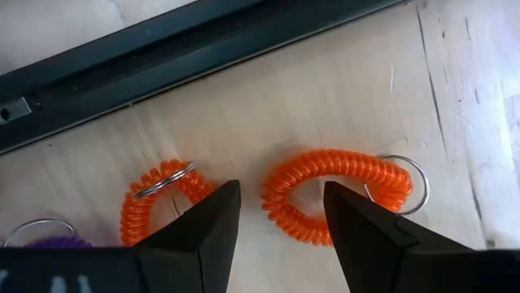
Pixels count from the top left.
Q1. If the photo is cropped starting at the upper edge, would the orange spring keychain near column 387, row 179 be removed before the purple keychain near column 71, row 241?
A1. yes

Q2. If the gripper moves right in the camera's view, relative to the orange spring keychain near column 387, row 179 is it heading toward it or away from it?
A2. toward it

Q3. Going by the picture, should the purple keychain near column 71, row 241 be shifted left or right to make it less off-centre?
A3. right

